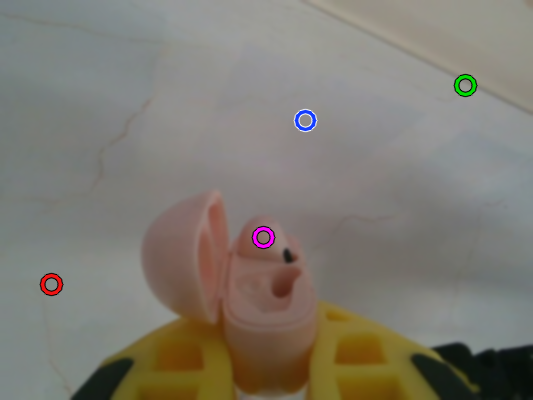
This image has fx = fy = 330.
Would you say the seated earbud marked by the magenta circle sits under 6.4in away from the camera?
yes
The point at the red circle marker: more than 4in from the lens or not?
yes
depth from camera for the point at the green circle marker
About 21.3in.
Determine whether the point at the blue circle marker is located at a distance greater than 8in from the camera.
yes
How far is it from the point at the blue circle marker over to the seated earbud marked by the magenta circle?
That's roughly 11.2in.
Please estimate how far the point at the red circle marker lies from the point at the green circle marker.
Roughly 24.6in.
